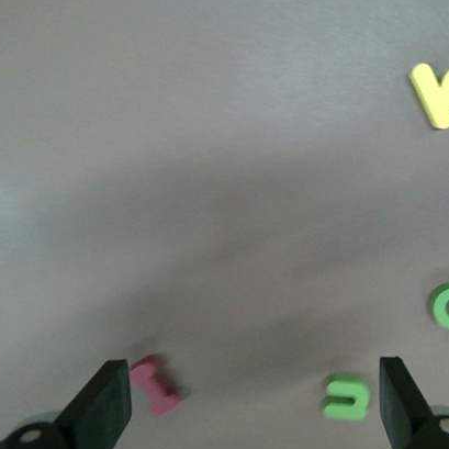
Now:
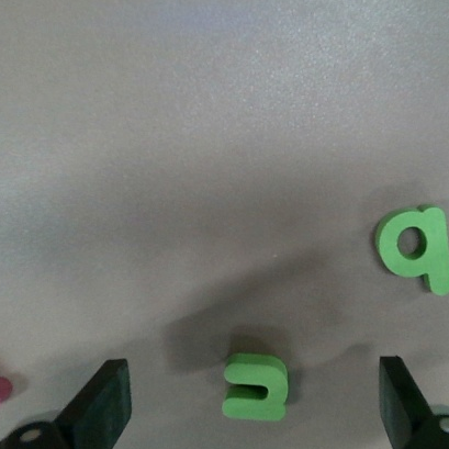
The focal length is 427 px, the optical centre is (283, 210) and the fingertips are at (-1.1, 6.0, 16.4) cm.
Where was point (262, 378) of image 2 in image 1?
[352, 392]
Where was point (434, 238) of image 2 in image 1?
out of view
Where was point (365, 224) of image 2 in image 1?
[423, 292]
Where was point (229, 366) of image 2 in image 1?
[331, 383]
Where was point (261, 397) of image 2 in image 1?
[351, 405]
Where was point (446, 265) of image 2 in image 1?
out of view
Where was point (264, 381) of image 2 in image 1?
[353, 394]
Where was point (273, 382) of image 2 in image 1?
[360, 395]
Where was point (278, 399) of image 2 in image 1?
[362, 405]
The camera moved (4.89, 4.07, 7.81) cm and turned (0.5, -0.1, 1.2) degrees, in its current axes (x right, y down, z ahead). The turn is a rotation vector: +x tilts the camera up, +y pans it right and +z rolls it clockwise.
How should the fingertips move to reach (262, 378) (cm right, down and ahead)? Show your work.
Same point in image 1: (352, 392)
Lens distortion: small
Without the rotation = (352, 392) rotated by (-0.5, 0.1, -1.2) degrees = (357, 395)
Shift in x = 357 - 262 = 95 px
Pixels from centre = 357 - 283 = 74 px
Depth = (focal length * move right - pixels from centre * move ahead) / shift = (427 * 4.89 - 74 * 7.81) / 95 = (2088.03 - 577.94) / 95 = 1510.09 / 95 = 15.9 cm
Right of the camera = (x - centre x) * depth / focal length = (262 - 283) * 15.9 / 427 = -0.8 cm
Down from the camera = (y - centre y) * depth / focal length = (378 - 210) * 15.9 / 427 = 6.3 cm
Offset = (right, down, depth) - fingertips = (-0.8, 6.3, 15.9) - (-1.1, 6.0, 16.4) = (0.3, 0.3, -0.5) cm
Between the fingers? yes
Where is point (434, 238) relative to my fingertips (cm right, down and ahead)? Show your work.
Same point in image 1: out of view, so can't triangulate
Estimated depth ≈ 14.7 cm
Right of the camera = (x - centre x) * depth / focal length = (434 - 283) * 14.7 / 427 = 5.2 cm
Down from the camera = (y - centre y) * depth / focal length = (238 - 210) * 14.7 / 427 = 1.0 cm
Offset = (right, down, depth) - fingertips = (5.2, 1.0, 14.7) - (-1.1, 6.0, 16.4) = (6.3, -5.0, -1.7) cm
Between the fingers? no
